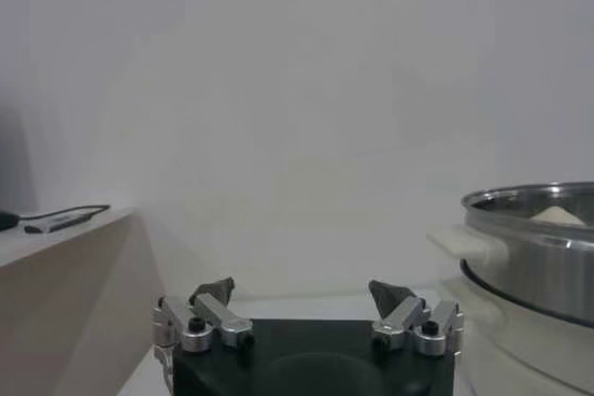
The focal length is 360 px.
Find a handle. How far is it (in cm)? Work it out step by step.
Location: (471, 246)
Opposite edges: (431, 231), (508, 258)
Span in pixels = sqrt((508 - 431)^2 + (258 - 231)^2) = 82 px
Real span ≈ 7.8 cm
Distance from the camera = focal length * real span / span in pixels = 360 * 7.8 / 82 = 34.2 cm
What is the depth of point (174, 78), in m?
0.670
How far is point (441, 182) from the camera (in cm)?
67.1
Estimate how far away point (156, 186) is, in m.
0.696
